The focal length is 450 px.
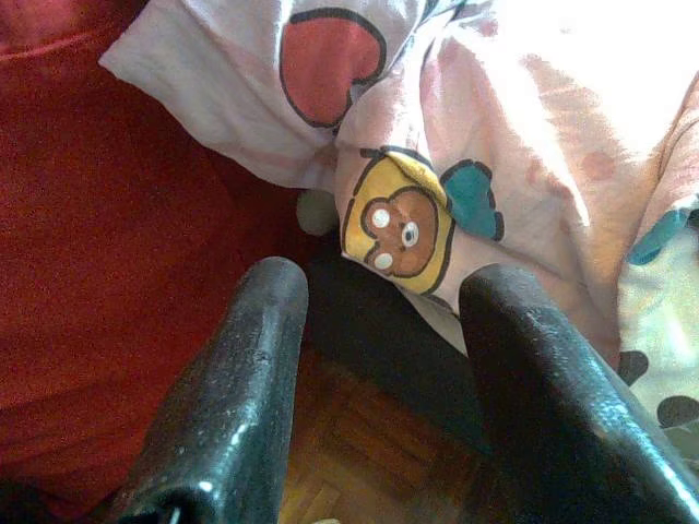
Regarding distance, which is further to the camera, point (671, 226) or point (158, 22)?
point (158, 22)

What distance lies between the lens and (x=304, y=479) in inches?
20.41

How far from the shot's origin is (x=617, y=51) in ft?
0.760

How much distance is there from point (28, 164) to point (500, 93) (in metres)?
0.248

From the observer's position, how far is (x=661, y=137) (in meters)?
0.204

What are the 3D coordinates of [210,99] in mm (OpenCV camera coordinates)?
(-76, -87, 235)

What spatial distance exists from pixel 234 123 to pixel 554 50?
7.08 inches

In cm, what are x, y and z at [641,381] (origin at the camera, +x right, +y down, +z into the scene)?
(12.5, 5.2, 18.7)

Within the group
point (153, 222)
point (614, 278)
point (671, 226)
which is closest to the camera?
point (671, 226)

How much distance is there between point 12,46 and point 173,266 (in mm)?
184

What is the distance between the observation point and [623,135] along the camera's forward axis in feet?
0.689

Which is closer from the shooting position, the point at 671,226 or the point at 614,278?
the point at 671,226

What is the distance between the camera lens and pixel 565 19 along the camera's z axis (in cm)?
24.3

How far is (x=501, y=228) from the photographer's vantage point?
0.234m

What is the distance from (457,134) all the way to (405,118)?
2.9 centimetres

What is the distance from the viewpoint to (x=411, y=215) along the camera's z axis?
0.769ft

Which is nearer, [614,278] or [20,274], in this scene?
[614,278]

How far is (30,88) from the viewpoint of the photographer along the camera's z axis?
20.7cm

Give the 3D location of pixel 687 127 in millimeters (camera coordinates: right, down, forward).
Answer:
(154, -61, 199)

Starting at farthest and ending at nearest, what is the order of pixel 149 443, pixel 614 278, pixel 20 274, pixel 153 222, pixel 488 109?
pixel 153 222 > pixel 20 274 > pixel 488 109 > pixel 614 278 > pixel 149 443

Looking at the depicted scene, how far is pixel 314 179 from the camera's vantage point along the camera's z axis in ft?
1.038

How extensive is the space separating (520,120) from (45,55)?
0.755ft
